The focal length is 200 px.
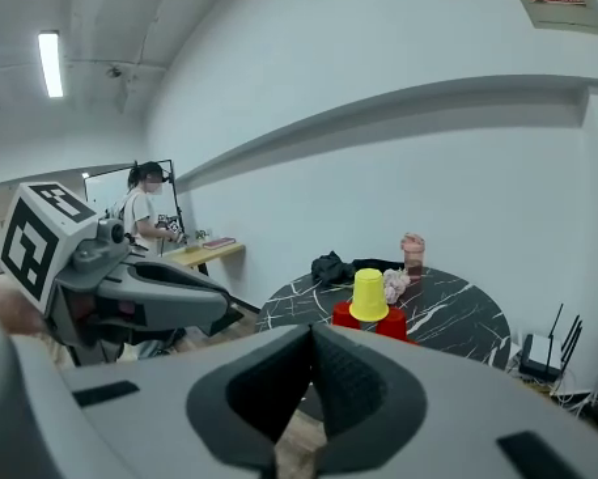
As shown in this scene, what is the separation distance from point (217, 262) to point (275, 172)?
1.37 m

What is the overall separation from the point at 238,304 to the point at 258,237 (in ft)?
3.12

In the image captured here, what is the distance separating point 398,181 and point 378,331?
28.89 inches

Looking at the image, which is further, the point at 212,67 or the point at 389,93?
the point at 212,67

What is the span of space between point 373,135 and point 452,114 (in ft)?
1.22

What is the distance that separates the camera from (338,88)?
0.73 m

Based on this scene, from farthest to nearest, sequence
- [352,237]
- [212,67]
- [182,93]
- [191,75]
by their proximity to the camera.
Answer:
[182,93] > [191,75] > [212,67] > [352,237]

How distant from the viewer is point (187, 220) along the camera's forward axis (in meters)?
2.54

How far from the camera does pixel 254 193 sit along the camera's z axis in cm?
148.7

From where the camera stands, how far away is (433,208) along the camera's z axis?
754 millimetres

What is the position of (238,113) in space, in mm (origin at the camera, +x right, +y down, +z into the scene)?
(-427, -864, 1187)

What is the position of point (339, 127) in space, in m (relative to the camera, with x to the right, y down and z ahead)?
(0.211, -0.594, 0.937)

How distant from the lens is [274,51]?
0.88m

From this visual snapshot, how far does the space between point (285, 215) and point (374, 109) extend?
0.84 metres

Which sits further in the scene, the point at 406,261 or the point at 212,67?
the point at 212,67

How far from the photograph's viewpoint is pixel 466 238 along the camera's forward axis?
27.15 inches

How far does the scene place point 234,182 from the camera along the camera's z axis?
1.63 m

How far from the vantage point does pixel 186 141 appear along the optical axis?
181.2cm

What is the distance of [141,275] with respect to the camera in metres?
0.16

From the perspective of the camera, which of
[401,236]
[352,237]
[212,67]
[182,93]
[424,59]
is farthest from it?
[182,93]

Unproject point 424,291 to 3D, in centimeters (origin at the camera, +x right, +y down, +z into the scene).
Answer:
(45.7, 19.6, 63.4)

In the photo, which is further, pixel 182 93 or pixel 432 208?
pixel 182 93

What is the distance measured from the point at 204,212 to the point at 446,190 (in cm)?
223.5
